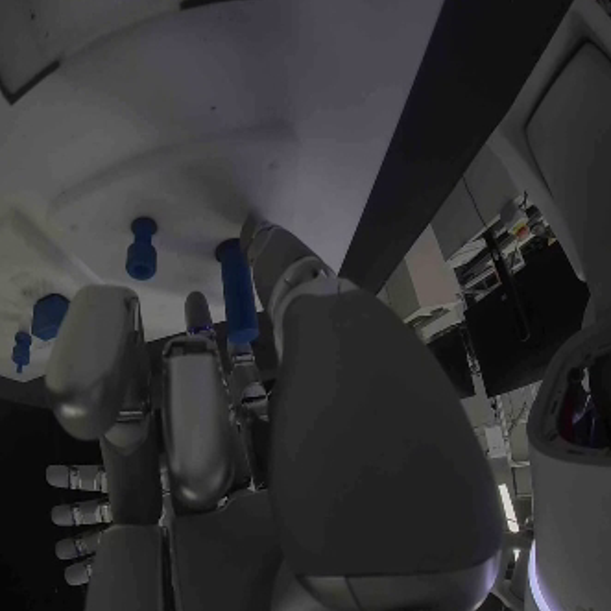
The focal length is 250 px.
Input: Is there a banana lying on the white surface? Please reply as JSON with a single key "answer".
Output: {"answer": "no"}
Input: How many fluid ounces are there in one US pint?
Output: There are 16 US fluid ounces in one US pint.
Input: i need the depth for the spot at 514,294
[inches]
Output: 28.6 in
Input: How far back from the lens is the spot at 451,104? [inches]
Output: 3.8 in
Input: How far does the camera sit from the spot at 479,246? [inches]
Output: 34.2 in
Input: I want to know how far the upright blue peg near 237,287 is from the camera. [inches]
Output: 4.7 in
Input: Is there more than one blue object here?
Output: Yes, there are several blue objects.
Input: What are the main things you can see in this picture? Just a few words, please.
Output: Robot hands, blue pegs, a white surface
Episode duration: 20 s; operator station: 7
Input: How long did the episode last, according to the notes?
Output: The episode lasted 20 s.
